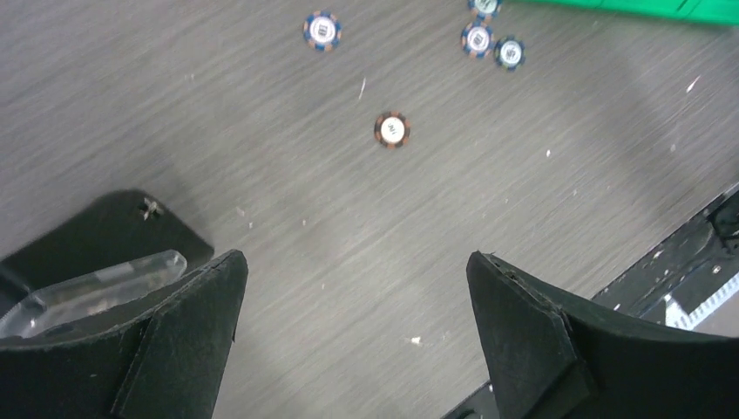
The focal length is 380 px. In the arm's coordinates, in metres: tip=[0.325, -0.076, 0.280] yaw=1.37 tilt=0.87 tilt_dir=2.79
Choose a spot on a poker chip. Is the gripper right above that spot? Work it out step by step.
Poker chip: at (322, 26)
Where the gripper would land: (322, 224)
Gap right in the picture ≈ -0.002 m
Gap up in the picture ≈ 0.214 m
Picture right, in the arm's axes = (cos(yaw), sin(yaw)) = (cos(1.37), sin(1.37)) = (0.199, 0.980)
Picture up, in the arm's axes = (-sin(yaw), cos(yaw)) = (-0.980, 0.199)
Move = gap right × picture right + gap up × picture up = -0.002 × (0.199, 0.980) + 0.214 × (-0.980, 0.199) = (-0.210, 0.041) m
Goal = tip + move = (0.325, -0.076) + (-0.210, 0.041) = (0.115, -0.035) m
Length of the move = √((-0.210)² + 0.041²) = 0.214 m
Lined up (within 0.02 m)? 0.214 ≥ 0.02, so no
